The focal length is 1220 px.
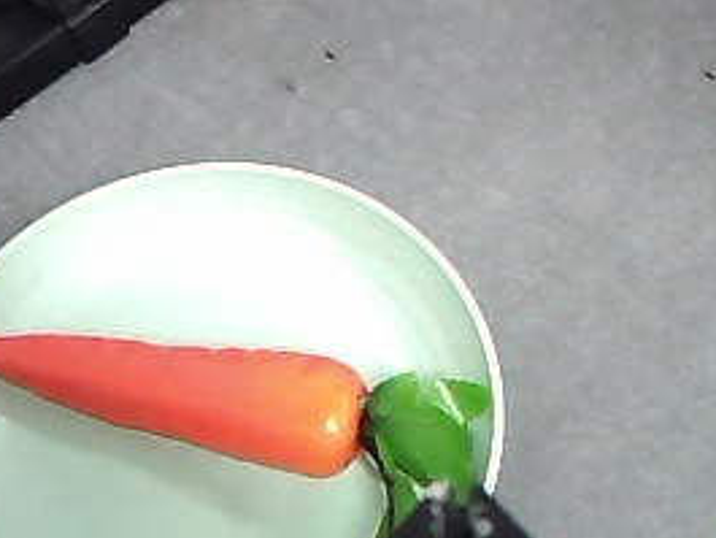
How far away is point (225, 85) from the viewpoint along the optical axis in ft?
1.692

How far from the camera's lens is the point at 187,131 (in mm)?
505

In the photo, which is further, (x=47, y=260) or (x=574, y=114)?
(x=574, y=114)

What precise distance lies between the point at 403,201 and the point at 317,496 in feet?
0.412

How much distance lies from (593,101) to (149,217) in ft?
0.614

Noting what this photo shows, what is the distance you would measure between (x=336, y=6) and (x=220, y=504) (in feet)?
0.737

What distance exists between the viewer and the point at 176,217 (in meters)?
0.469

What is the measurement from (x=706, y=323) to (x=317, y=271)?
14.9 centimetres

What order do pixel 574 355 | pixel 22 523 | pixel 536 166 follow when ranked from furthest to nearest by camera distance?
1. pixel 536 166
2. pixel 574 355
3. pixel 22 523

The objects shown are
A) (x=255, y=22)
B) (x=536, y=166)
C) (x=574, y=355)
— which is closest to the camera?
(x=574, y=355)

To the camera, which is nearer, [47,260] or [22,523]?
[22,523]

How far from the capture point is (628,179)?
489mm

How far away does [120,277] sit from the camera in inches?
18.31

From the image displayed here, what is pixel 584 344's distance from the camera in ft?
1.495

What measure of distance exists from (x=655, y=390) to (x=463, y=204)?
0.347 feet

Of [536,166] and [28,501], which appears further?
[536,166]

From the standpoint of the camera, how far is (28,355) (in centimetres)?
43.6

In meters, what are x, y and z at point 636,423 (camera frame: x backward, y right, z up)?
(-0.441, 0.101, -0.056)

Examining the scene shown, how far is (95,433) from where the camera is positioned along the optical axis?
43.9cm

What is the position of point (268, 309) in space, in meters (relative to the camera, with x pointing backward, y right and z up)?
(-0.458, -0.033, -0.015)

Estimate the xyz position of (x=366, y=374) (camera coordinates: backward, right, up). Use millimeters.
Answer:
(-443, 3, -38)

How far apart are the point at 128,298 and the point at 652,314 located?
7.75 inches

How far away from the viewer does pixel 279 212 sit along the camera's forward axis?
0.469 meters
